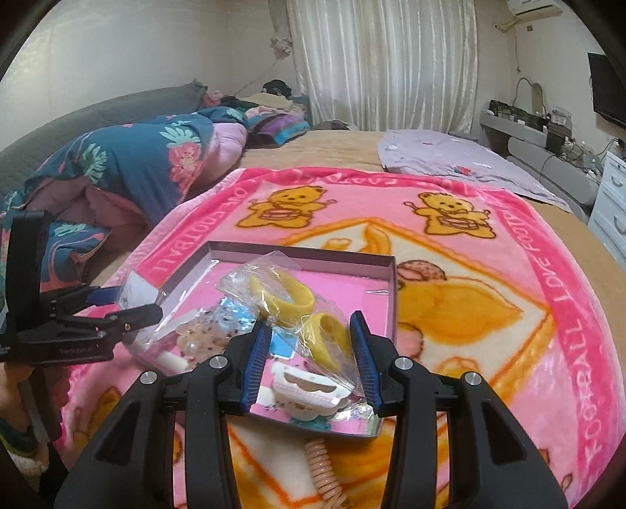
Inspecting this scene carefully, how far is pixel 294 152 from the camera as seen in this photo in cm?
103.9

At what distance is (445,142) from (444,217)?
1.024 m

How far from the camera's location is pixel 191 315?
0.278m

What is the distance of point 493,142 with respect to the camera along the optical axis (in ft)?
6.213

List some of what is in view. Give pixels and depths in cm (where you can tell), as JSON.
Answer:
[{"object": "peach spiral hair tie", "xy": [325, 470]}, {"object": "white holder", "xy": [305, 386], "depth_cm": 18.7}]

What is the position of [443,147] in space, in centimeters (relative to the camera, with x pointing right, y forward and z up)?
(69.6, 102.4, 58.0)

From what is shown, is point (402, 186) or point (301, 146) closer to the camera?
point (402, 186)

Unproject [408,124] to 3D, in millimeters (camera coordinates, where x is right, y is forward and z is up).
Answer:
(1072, 2184, 1455)

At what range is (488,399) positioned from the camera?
0.050 meters

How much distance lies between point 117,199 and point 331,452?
0.638 meters

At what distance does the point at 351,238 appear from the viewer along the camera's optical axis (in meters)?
0.414

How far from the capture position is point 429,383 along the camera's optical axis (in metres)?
0.063

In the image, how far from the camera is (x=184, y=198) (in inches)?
21.86

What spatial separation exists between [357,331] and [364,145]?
1131 millimetres

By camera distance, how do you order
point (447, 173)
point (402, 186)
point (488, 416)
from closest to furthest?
point (488, 416)
point (402, 186)
point (447, 173)

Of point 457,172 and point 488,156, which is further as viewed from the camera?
point 488,156

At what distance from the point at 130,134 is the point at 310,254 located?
537mm

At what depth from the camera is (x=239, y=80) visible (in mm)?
2153
